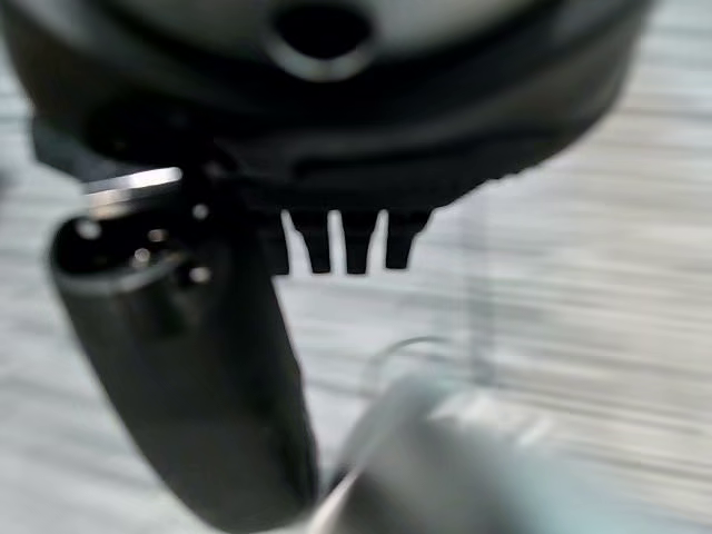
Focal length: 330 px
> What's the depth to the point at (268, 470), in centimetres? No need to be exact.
8 cm
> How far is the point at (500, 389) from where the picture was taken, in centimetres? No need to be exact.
57 cm
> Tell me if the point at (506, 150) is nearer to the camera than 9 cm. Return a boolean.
True
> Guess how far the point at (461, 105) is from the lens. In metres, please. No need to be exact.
0.05 m
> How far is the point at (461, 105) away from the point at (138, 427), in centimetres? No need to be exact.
9 cm
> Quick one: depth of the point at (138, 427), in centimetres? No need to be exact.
7 cm
